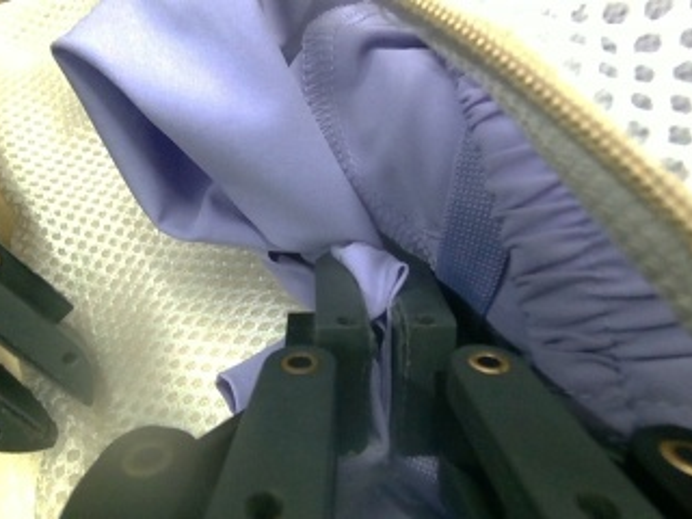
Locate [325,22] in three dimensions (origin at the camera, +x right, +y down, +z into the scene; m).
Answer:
(-0.004, -0.041, 0.080)

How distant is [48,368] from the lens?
10.2cm

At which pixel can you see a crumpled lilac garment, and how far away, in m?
(299, 139), 0.083 m

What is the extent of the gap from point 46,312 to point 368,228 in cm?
7.9

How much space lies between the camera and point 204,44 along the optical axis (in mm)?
79

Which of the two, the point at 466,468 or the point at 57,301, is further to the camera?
the point at 57,301

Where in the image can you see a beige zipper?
(621, 204)

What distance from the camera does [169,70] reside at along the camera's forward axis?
0.076 metres

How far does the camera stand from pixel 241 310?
0.106m

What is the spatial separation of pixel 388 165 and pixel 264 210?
24 mm

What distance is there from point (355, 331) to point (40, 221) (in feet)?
0.368

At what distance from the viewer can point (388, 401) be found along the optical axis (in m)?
0.084

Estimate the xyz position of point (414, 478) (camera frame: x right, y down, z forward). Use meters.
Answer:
(0.011, 0.037, 0.080)

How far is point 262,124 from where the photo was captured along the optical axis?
80 mm

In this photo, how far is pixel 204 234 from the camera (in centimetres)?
9.2

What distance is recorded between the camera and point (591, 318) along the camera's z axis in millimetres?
66

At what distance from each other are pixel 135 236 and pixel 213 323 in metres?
0.048

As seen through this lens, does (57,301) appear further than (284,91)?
Yes
